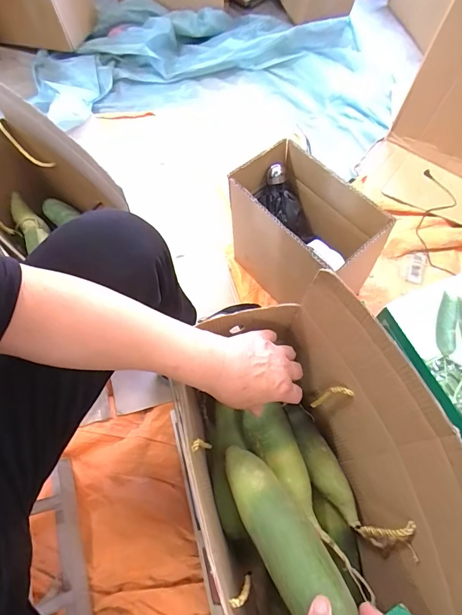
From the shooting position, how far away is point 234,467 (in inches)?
16.93

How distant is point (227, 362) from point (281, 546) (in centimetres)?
18.9

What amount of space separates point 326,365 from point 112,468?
1.507 feet

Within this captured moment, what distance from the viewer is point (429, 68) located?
2.806 feet

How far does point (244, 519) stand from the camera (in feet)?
1.295

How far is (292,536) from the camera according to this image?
1.175 feet

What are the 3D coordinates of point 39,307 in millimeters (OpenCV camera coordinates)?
(-141, 0, 274)

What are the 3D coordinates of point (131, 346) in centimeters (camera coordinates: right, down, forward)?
(-8.1, 3.2, 30.3)

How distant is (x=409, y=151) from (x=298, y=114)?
35.0 cm

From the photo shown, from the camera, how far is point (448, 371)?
0.477 m

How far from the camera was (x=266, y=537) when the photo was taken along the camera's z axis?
0.372 metres

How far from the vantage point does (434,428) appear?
0.294m

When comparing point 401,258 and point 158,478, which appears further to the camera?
point 401,258

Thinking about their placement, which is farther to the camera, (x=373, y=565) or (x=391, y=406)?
(x=373, y=565)

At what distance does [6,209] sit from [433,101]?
3.359ft

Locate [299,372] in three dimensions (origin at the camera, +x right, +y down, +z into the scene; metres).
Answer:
(0.078, 0.074, 0.424)

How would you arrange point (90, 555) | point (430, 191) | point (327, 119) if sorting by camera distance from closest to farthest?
point (90, 555) < point (430, 191) < point (327, 119)

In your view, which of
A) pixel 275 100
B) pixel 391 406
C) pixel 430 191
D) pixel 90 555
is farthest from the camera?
pixel 275 100

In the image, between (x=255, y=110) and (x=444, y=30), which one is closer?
(x=444, y=30)

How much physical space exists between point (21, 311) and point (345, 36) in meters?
1.401

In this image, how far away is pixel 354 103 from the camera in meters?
1.120

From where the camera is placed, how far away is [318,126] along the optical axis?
108.3cm

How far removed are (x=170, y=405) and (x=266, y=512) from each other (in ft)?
1.208
